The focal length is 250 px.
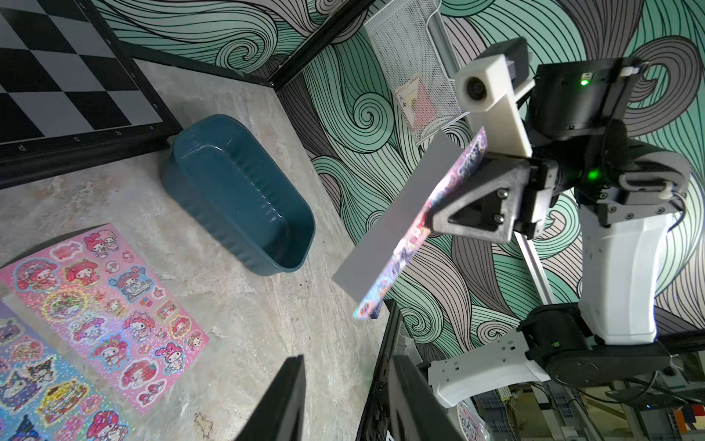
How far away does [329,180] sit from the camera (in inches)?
30.57

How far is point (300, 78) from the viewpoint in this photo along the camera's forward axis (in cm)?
70.8

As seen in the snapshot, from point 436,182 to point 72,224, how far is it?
35.8 cm

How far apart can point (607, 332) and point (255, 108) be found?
0.724 meters

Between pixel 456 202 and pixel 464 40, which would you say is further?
pixel 464 40

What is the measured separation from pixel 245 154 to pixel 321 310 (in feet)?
1.059

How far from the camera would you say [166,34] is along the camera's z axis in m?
0.425

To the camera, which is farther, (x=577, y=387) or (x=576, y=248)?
(x=576, y=248)

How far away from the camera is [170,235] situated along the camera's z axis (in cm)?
32.3

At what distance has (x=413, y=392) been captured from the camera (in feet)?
0.238

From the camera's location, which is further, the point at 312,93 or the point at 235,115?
the point at 312,93

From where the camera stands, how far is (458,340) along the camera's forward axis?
80.9cm

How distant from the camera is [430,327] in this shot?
829mm

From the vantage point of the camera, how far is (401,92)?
1.885 ft

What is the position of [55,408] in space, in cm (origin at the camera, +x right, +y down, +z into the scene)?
(-23.8, 14.0, 20.1)

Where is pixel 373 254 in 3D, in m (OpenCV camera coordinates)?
(0.021, 0.023, 0.204)

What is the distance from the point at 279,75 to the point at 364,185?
374 millimetres
